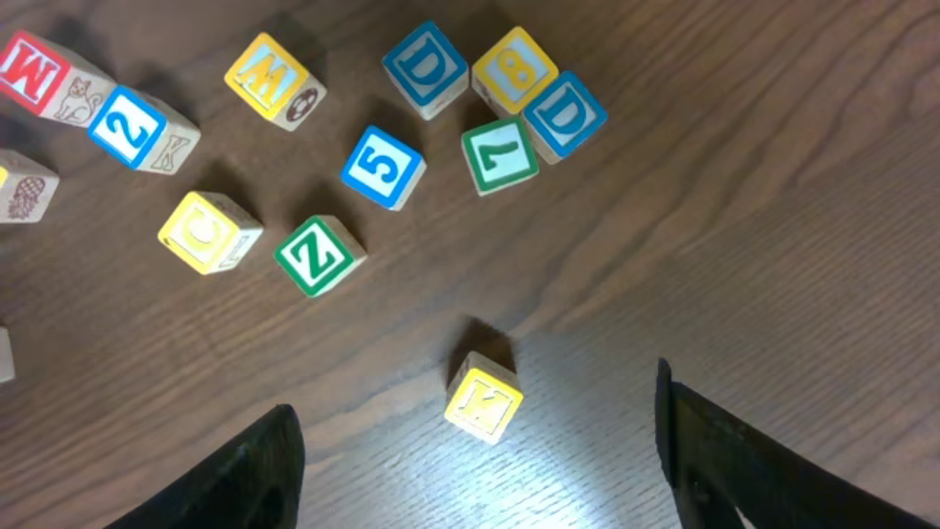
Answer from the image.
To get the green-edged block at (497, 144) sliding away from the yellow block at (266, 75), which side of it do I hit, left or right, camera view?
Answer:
left
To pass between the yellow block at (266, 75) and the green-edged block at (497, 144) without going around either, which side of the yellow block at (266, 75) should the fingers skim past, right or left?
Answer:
right
